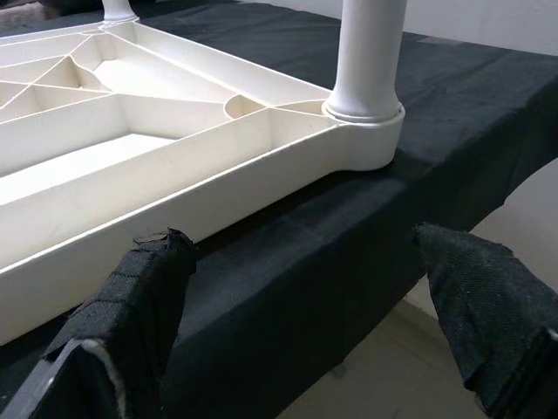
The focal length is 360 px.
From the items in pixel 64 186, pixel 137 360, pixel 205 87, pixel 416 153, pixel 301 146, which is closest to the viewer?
pixel 137 360

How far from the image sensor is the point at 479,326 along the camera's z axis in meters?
0.072

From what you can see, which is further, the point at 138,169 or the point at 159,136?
the point at 159,136

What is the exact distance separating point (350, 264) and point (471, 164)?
14.5 cm

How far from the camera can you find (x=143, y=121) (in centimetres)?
28.8

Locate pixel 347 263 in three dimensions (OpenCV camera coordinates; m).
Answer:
(0.041, 0.033, 0.212)

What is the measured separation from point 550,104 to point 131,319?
447 millimetres

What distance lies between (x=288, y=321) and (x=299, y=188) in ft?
0.278

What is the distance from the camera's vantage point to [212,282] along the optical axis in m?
0.174

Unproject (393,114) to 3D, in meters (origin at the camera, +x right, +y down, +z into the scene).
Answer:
(0.076, -0.062, 0.231)

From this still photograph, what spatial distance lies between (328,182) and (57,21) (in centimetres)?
76.2

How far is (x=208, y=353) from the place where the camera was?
0.158 meters

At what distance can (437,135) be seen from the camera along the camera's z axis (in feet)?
0.920

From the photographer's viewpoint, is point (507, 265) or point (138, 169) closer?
point (507, 265)

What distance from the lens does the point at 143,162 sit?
0.197m

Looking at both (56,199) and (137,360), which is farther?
(56,199)

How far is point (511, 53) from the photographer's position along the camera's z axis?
17.91 inches

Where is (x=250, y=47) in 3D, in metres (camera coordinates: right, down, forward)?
(-0.042, -0.240, 0.521)

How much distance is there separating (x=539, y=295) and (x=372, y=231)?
15.5cm

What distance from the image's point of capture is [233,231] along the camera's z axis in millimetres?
203

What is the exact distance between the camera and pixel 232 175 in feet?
0.616

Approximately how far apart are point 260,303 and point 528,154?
13.44 inches

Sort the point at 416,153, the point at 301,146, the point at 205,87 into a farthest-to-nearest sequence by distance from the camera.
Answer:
the point at 205,87
the point at 416,153
the point at 301,146
